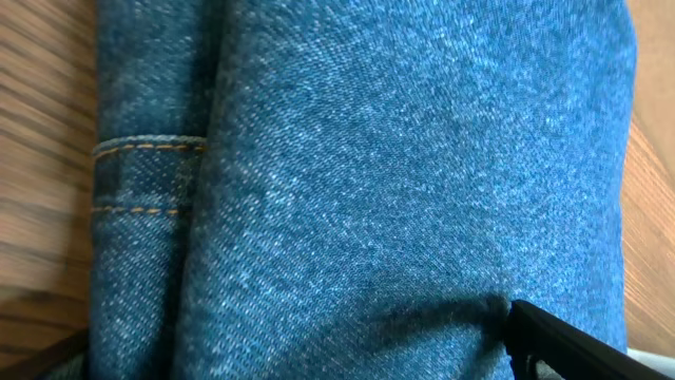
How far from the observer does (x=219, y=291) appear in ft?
0.217

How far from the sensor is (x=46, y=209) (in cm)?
8.8

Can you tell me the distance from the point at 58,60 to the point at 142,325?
2.90 inches

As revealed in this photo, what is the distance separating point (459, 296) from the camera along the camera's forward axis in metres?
0.090

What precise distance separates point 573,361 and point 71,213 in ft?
0.405

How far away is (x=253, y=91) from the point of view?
2.79 inches

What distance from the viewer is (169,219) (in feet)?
0.233

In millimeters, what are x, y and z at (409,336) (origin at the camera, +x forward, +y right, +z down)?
(83, 17, 35)

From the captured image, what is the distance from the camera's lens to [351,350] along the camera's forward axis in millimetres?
77

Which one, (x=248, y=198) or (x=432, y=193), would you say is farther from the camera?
(x=432, y=193)

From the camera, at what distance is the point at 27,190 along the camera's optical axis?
0.086 meters

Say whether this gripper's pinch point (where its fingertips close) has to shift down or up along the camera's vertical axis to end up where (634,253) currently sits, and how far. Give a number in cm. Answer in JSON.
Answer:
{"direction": "down", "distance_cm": 2.5}

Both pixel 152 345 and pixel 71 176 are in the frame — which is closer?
pixel 152 345

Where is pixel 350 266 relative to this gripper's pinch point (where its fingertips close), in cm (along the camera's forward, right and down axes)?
(-1.7, 0.4, -1.6)

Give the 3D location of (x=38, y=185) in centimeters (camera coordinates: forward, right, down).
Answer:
(8.7, -7.7, -0.1)

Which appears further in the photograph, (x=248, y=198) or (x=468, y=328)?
(x=468, y=328)

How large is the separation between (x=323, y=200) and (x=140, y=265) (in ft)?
0.129

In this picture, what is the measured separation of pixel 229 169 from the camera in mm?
69

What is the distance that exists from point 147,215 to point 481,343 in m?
0.088

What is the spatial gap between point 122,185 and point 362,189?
0.166 feet

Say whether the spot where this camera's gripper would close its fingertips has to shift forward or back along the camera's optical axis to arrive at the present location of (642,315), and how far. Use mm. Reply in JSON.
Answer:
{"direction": "forward", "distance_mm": 230}

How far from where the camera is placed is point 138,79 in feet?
0.238

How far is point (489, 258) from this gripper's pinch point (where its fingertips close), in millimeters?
46

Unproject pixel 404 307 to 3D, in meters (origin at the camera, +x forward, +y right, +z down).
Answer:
(0.083, 0.016, 0.028)

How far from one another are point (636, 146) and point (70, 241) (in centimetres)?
42.4
